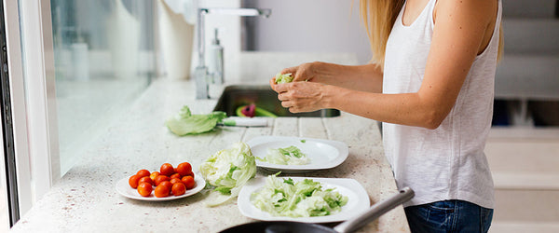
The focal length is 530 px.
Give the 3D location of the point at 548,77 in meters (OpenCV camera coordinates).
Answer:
(1.62, -0.23, 3.21)

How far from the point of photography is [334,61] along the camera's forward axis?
289cm

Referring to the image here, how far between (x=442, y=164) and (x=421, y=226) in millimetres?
153

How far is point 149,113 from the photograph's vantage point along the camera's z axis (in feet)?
6.20

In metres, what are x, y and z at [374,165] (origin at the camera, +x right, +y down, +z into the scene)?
(0.24, 0.12, 1.33)

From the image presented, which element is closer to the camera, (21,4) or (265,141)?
(21,4)

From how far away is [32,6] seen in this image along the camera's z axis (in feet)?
3.82

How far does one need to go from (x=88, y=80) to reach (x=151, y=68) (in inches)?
34.2

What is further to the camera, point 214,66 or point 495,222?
point 495,222

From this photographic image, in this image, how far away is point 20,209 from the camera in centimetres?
121

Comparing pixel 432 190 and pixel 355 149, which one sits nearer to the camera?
pixel 432 190

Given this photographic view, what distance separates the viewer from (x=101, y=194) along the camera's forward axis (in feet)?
3.67

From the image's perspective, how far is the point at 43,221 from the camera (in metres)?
0.97

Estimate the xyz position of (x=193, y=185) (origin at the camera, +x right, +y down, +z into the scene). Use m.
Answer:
(-0.18, 0.14, 1.12)

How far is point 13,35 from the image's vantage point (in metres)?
1.13

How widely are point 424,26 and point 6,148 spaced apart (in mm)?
931

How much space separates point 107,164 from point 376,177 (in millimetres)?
660

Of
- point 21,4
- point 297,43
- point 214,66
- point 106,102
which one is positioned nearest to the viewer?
point 21,4

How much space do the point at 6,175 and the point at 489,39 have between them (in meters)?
1.07

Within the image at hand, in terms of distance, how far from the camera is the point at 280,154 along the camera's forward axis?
4.22ft

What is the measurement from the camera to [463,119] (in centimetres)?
116

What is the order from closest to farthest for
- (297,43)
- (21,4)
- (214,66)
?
(21,4) < (214,66) < (297,43)

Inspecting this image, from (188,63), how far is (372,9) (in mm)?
1279
